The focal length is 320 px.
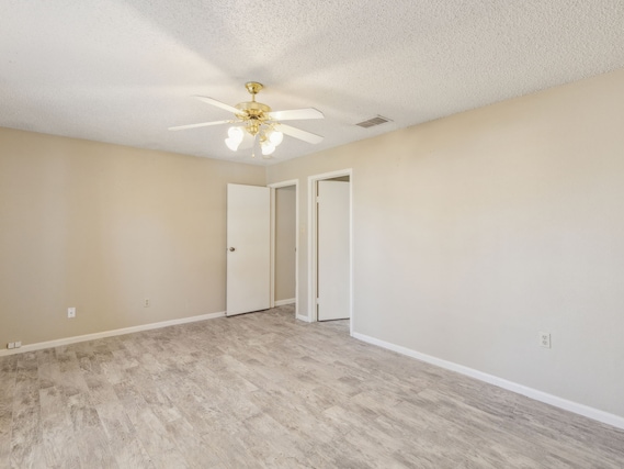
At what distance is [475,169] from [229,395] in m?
2.83

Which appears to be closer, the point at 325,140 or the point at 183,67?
the point at 183,67

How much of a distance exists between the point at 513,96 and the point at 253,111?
6.83 ft

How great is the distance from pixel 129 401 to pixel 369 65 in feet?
9.83

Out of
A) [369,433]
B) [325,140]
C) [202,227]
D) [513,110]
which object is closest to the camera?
[369,433]

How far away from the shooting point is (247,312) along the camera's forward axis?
5.00 m

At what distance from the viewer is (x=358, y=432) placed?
6.72 feet

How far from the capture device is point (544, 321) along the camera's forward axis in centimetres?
241

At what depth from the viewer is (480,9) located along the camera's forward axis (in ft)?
5.10

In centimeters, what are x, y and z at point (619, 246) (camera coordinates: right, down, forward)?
(206, 8, 210)

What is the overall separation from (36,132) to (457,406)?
192 inches

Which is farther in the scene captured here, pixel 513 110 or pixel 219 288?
pixel 219 288

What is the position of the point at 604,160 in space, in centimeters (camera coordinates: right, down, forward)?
(201, -50, 215)

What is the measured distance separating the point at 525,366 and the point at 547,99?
2085 millimetres

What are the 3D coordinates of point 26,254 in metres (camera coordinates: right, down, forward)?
(-3.07, 0.21, 3.44)

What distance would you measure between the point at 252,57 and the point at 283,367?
260cm

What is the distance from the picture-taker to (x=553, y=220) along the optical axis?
2370mm

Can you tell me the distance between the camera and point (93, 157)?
383 centimetres

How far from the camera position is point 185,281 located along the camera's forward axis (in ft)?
14.9

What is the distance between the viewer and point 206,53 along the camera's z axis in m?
1.93

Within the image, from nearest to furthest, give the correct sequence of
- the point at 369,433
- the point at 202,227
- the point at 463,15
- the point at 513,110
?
the point at 463,15
the point at 369,433
the point at 513,110
the point at 202,227

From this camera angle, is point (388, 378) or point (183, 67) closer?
point (183, 67)

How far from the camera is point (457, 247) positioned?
115 inches
